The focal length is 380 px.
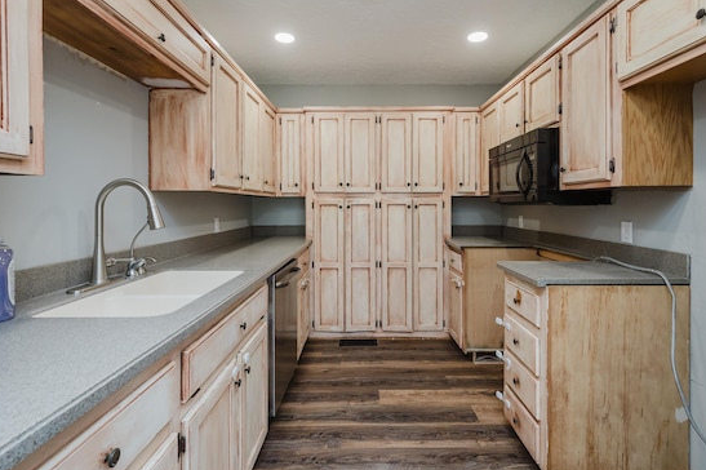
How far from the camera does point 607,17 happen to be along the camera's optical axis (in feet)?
5.80

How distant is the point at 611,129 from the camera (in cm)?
177

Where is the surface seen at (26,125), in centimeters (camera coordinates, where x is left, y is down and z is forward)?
(79, -26, 95)

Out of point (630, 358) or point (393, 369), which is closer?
point (630, 358)

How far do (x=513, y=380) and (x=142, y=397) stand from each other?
186 cm

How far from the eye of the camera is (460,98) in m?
4.07

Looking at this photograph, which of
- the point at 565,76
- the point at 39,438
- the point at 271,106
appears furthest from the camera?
the point at 271,106

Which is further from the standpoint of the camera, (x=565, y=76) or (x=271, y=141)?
(x=271, y=141)

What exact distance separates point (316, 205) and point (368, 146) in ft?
2.50

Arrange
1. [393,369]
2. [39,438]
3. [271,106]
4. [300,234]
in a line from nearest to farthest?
1. [39,438]
2. [393,369]
3. [271,106]
4. [300,234]

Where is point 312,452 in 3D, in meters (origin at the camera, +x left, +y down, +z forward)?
(0.21, 1.13, 2.00)

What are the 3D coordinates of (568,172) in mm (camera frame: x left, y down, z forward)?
(-1225, -356, 2136)

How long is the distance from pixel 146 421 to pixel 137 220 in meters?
1.43

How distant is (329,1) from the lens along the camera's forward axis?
2.47m

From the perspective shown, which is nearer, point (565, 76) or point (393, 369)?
point (565, 76)

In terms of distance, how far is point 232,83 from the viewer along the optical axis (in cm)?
254

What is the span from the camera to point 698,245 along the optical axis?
1632mm

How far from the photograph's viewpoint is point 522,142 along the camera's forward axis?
2500 mm

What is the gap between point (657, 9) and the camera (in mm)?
1460

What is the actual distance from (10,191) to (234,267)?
0.97m

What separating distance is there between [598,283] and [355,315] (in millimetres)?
2359

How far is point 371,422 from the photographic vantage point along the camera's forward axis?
2.26m

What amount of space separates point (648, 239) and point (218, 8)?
2924 millimetres
